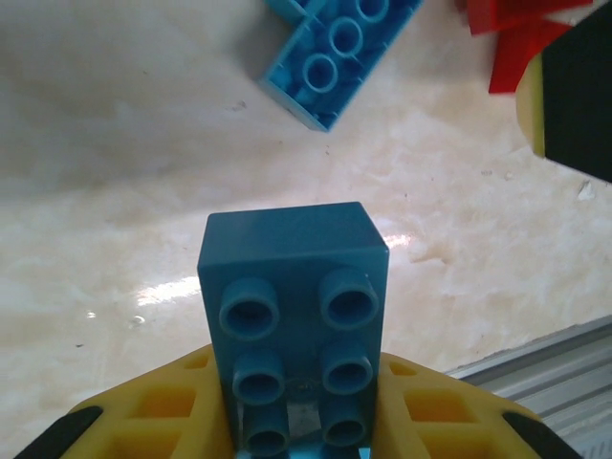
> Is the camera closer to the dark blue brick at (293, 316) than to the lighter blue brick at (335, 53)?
Yep.
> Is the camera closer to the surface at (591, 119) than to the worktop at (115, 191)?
Yep.
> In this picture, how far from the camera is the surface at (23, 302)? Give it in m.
0.152 m.
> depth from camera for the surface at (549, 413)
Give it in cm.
29.3 cm.
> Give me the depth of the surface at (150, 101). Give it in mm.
145 mm.
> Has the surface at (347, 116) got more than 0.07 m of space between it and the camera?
Yep.
